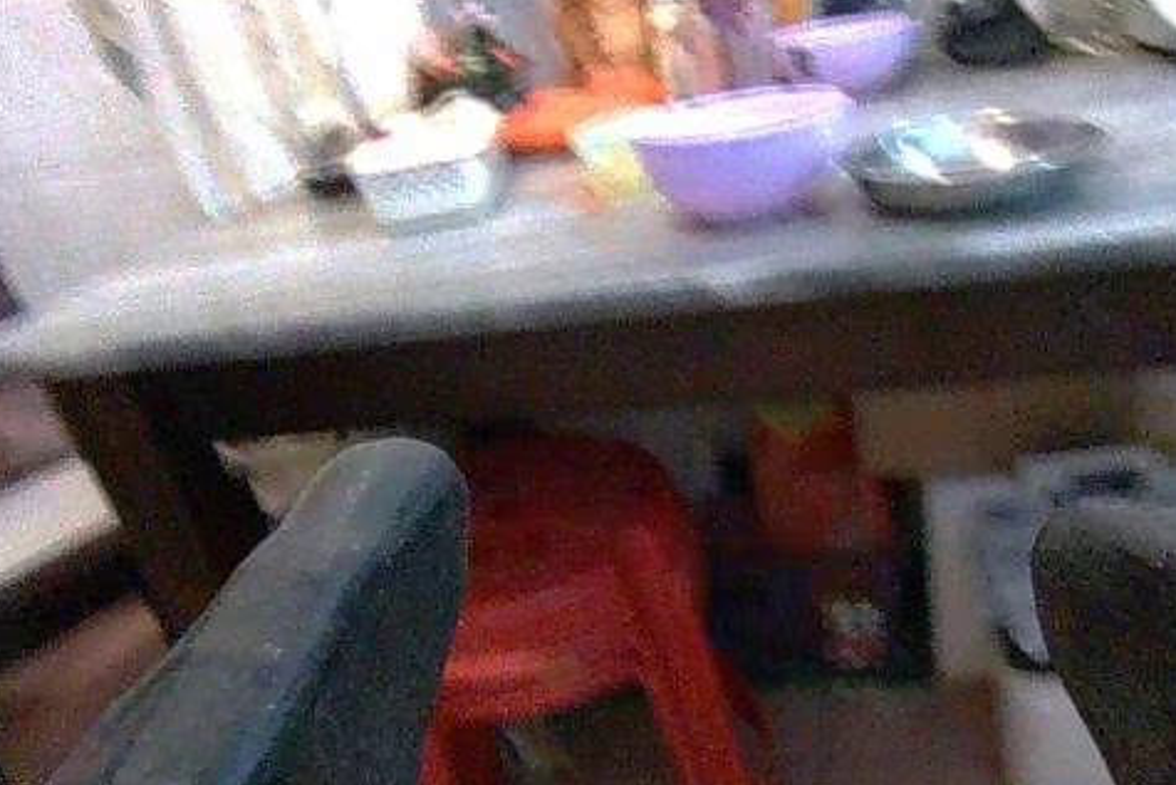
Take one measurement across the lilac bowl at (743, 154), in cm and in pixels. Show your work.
Physical span ≈ 11.5 cm
Edge pixels: (647, 171), (835, 139)
Span in pixels = √((835 − 647)² + (171 − 139)²) = 191 px
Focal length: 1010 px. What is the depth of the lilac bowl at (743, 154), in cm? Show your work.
Distance from the camera = focal length × physical span / span in pixels = 1010 × 11.5 / 191 = 60.8 cm
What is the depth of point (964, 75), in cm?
98.5
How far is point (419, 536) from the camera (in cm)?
8.8
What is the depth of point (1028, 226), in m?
0.542
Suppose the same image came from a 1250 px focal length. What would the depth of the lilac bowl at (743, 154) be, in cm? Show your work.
Distance from the camera = focal length × physical span / span in pixels = 1250 × 11.5 / 191 = 75.3 cm
